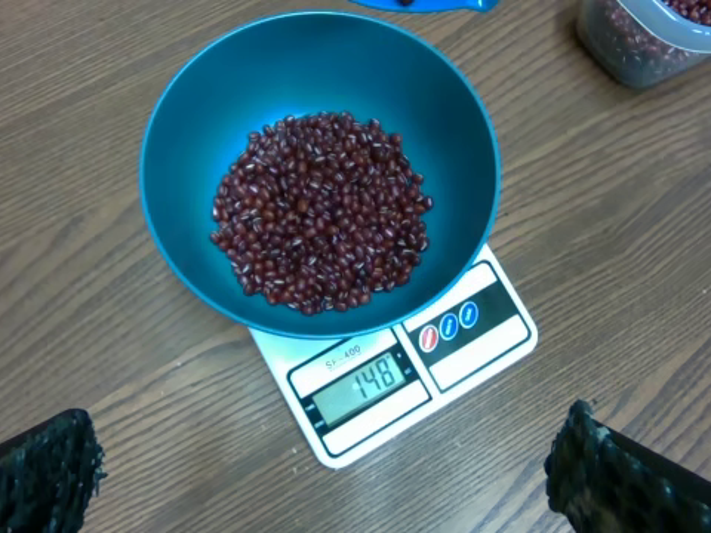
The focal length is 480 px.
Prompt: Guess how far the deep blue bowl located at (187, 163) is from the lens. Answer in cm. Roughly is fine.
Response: roughly 25 cm

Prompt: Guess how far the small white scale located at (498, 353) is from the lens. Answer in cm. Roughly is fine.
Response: roughly 29 cm

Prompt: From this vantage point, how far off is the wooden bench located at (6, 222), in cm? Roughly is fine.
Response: roughly 31 cm

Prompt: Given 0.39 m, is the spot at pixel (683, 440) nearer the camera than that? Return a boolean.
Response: true

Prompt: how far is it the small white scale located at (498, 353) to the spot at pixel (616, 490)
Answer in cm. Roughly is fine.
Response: roughly 22 cm

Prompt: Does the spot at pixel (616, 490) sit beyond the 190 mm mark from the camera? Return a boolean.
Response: false

